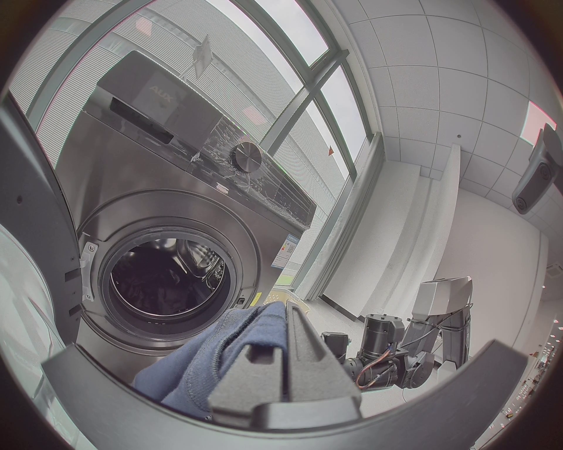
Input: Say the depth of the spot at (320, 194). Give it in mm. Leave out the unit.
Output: 1857
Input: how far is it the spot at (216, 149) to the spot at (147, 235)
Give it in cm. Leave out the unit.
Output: 19.2
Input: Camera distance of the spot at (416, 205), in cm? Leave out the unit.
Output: 200.2
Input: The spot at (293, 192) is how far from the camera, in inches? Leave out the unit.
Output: 15.6
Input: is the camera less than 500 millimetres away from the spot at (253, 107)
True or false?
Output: False.
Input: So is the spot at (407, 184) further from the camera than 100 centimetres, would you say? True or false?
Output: True.
